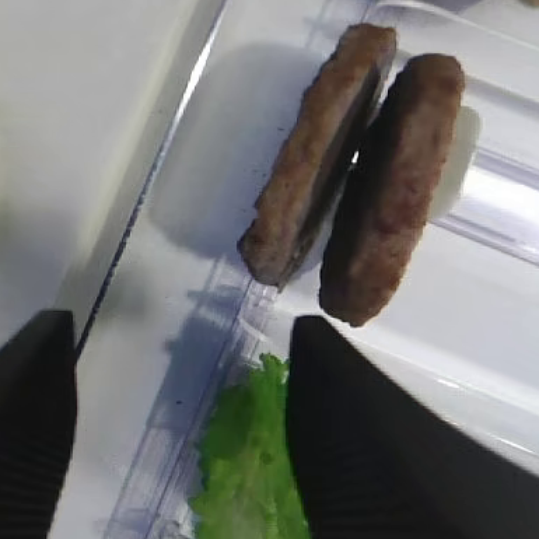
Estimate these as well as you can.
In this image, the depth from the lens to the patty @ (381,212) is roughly 186 mm.
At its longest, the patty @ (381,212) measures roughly 83 mm.
